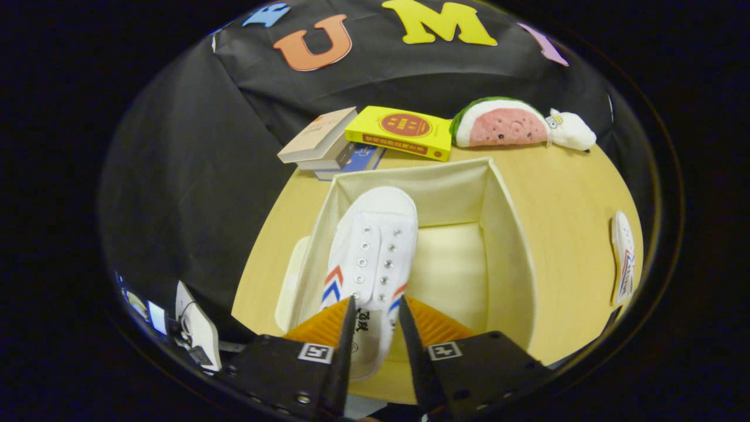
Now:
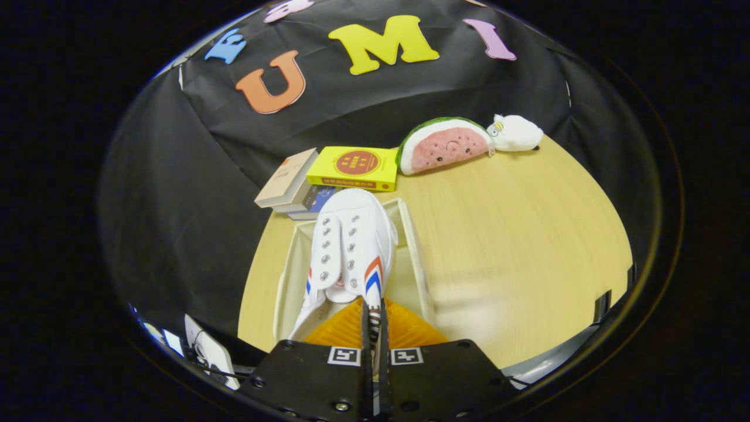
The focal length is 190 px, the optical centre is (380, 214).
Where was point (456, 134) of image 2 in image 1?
[520, 115]
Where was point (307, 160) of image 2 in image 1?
[345, 117]
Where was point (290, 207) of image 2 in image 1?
[319, 163]
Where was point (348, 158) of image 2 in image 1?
[395, 119]
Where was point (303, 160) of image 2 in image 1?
[341, 116]
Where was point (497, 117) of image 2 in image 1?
[553, 111]
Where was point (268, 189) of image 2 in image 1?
[295, 144]
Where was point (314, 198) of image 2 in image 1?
[349, 157]
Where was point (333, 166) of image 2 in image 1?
[378, 124]
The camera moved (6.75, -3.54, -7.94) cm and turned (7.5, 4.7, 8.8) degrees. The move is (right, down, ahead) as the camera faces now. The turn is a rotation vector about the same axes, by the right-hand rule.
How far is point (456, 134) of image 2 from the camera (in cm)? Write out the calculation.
In image 1: (520, 115)
Lens distortion: too large to triangulate
Estimated depth ≈ 45.9 cm
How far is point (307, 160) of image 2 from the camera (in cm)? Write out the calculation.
In image 1: (345, 117)
Lens distortion: too large to triangulate
Estimated depth ≈ 62.0 cm
